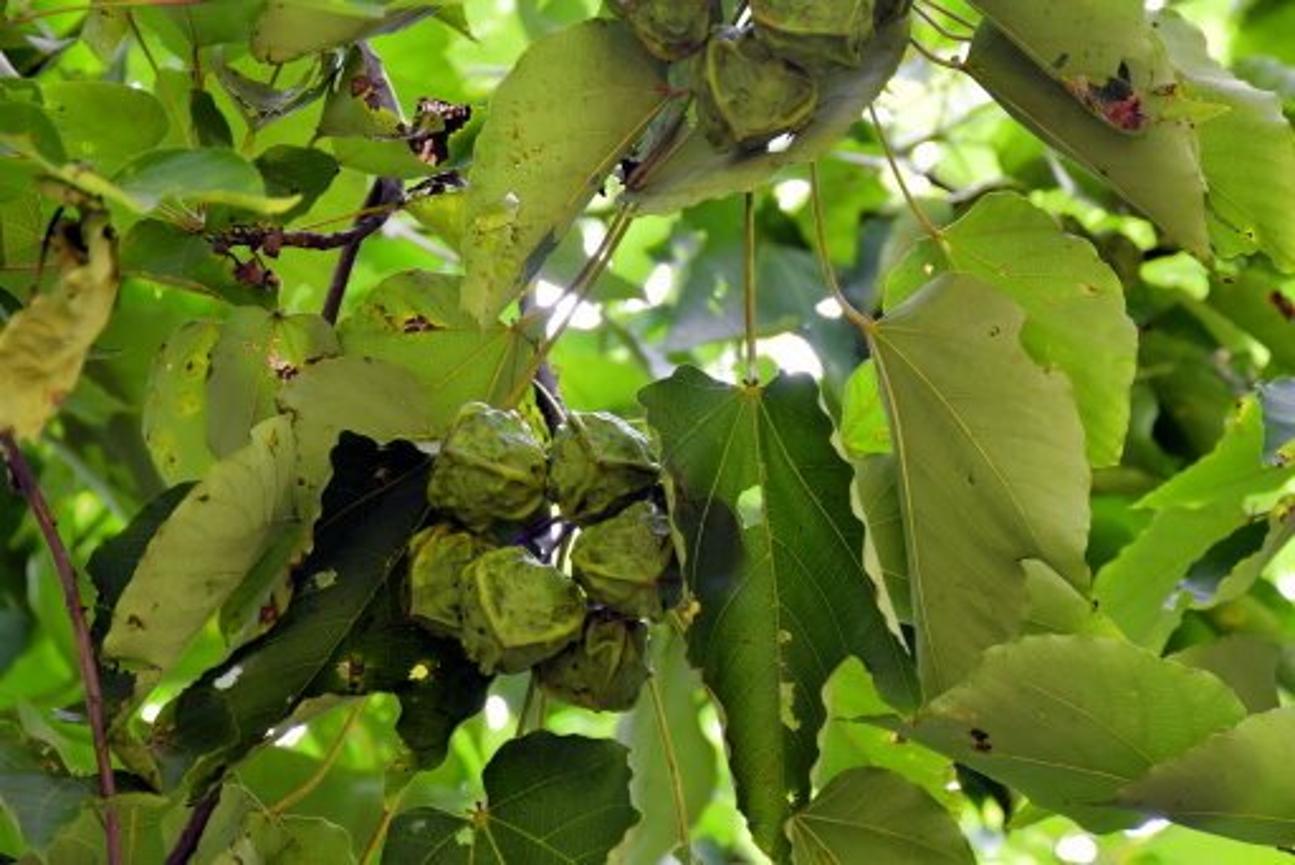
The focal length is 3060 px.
How far is the thin twig near (375, 193) from me, looking through this camera? I need it in mm.
The thin twig near (375, 193) sits about 1190 mm away.

The leaf stem near (749, 287) is how far from the thin twig near (375, 193)? I need it in mm.
I get 198 mm.

How long is it, the green leaf near (977, 466)? I need it in mm.
Around 130 mm, longest side.

Find the true width of the green seed pod near (517, 610). I need it in mm.
Approximately 40 mm.

